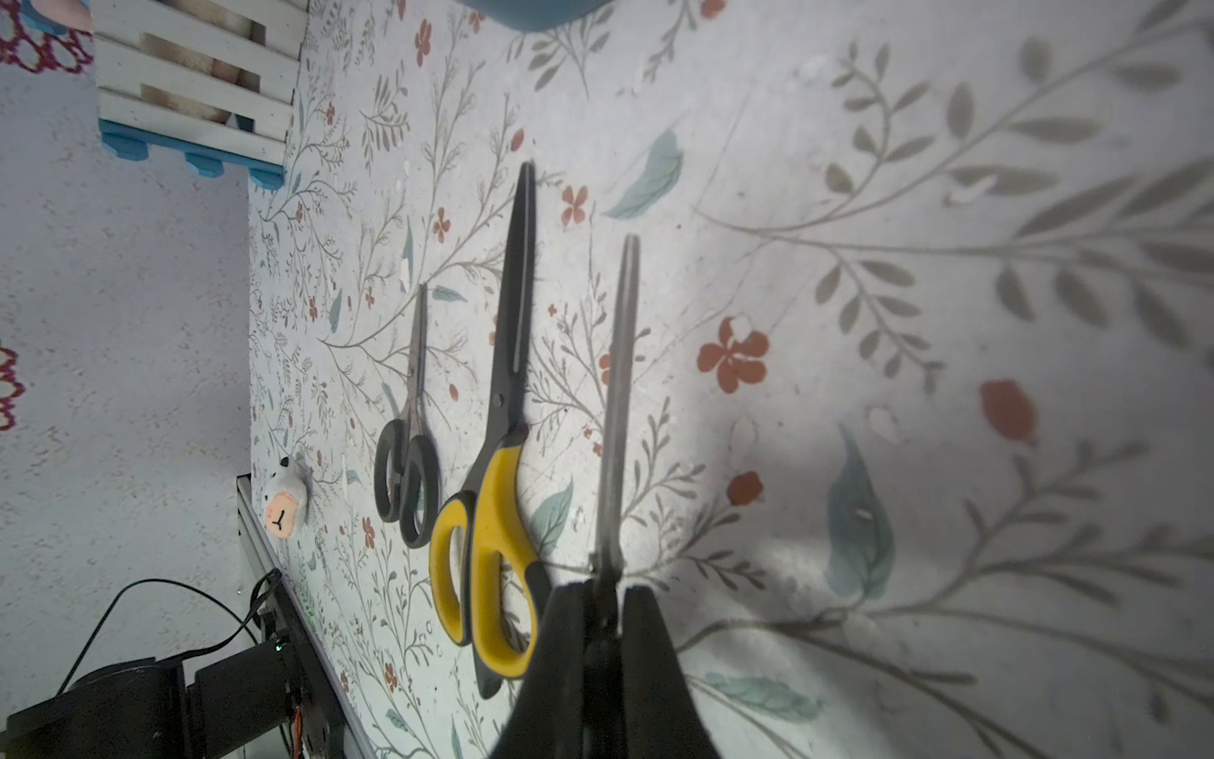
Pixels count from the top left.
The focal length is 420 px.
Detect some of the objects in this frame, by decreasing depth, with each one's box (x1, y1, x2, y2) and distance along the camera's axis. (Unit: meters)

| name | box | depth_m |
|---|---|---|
| white animal figurine | [264, 457, 309, 539] | 0.328 |
| white slatted crate | [90, 0, 307, 189] | 0.309 |
| small black handled scissors | [374, 285, 439, 548] | 0.205 |
| yellow handled scissors | [430, 162, 551, 698] | 0.152 |

